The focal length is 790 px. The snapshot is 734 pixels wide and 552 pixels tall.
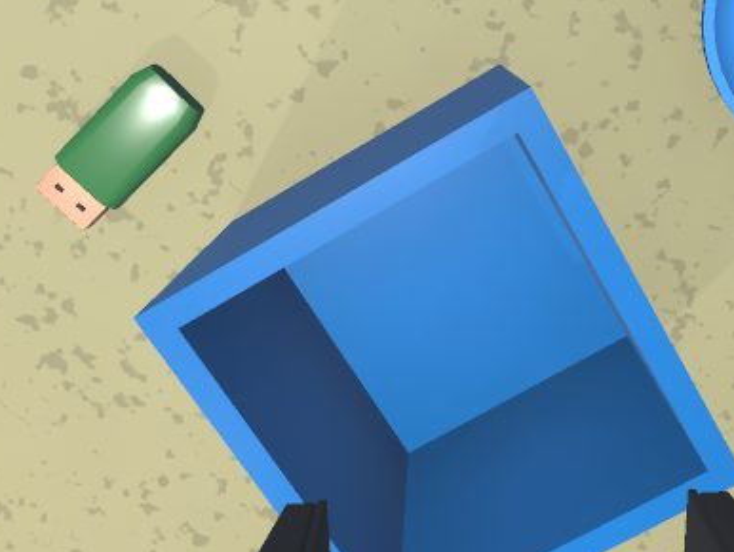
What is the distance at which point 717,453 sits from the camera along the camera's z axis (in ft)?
0.58

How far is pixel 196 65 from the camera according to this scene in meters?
0.24

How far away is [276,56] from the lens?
0.24 metres

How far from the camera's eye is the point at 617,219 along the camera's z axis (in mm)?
248

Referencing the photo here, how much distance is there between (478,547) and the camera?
20.8 centimetres

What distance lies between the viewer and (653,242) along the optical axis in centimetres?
24.9

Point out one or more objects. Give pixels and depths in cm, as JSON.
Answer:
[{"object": "bin", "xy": [444, 366], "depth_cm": 26.6}, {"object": "plug", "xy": [120, 145], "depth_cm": 24.2}]

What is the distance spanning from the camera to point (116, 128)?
241 mm

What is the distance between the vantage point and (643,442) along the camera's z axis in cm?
20.3
